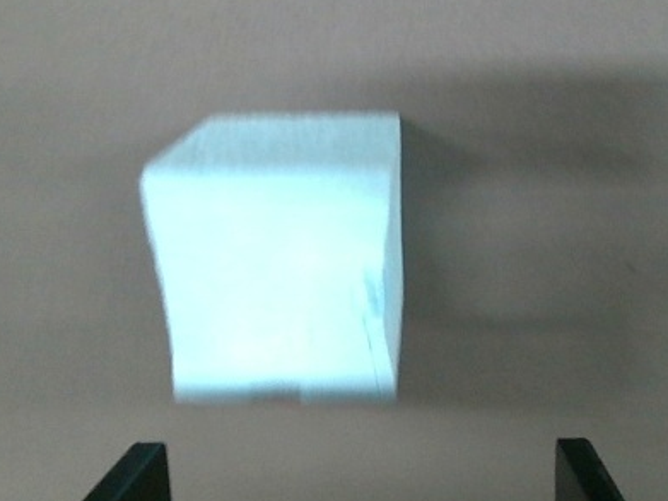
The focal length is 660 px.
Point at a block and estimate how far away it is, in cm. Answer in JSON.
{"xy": [270, 209], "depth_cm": 15.2}
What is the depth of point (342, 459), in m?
0.243
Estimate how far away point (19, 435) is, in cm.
24.4
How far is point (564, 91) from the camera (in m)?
0.195
